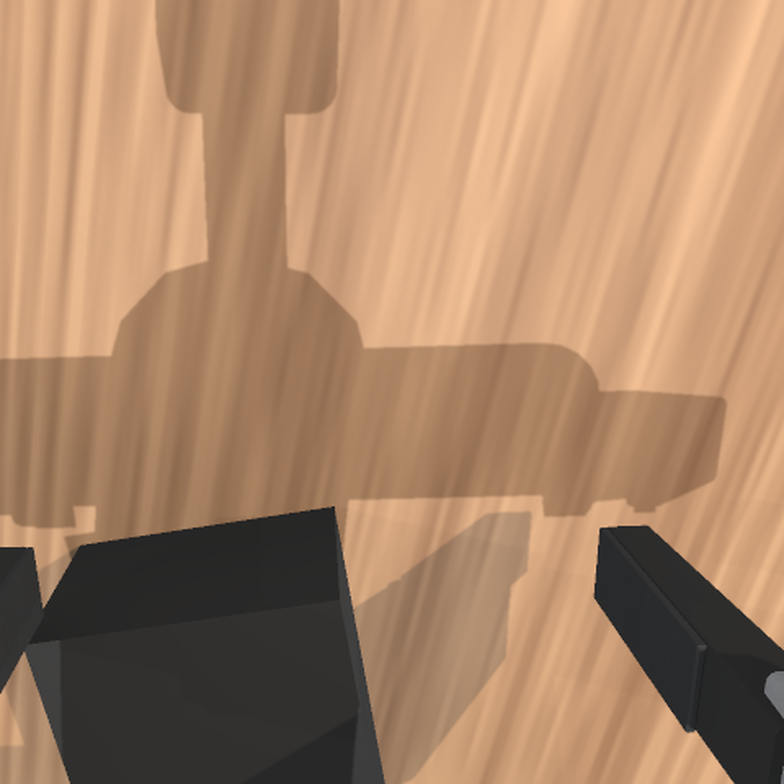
Along the gripper's pointing direction, the spot at column 387, row 659 lies ahead of the fingertips by 30 mm.
The along-axis distance from the fingertips to the spot at column 663, row 510 works out to 27 mm.
For the jaws to point directly at the block, the camera frame direction is down.
Your fingertips get to the spot at column 549, row 288 if you move the hand 46 mm right, 47 mm up and 27 mm forward.
The range from the camera to the block is 137 mm.
Depth aside, aligning with the spot at column 387, row 659 needs a move of 18 mm right and 40 mm down.
